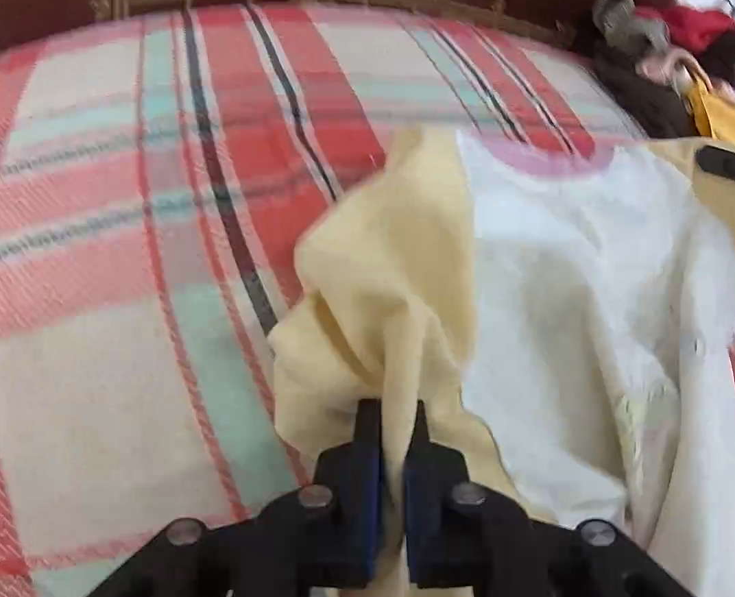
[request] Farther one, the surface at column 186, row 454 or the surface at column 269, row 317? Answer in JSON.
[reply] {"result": "surface at column 269, row 317"}
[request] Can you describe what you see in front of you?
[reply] A cream and white garment with a pink neckline lies on a red, white and mint plaid cover, and my dark gripper is pinching part of its cream fabric. In the top right corner there is a pile of other cloth items in grey, red, dark and yellow, and part of another dark gripper shows at the right edge.
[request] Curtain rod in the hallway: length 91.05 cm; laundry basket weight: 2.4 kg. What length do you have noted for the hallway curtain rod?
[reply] 91.05 cm
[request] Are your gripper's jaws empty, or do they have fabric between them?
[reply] Fabric between them
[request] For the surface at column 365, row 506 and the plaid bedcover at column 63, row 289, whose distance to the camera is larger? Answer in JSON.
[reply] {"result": "plaid bedcover at column 63, row 289"}
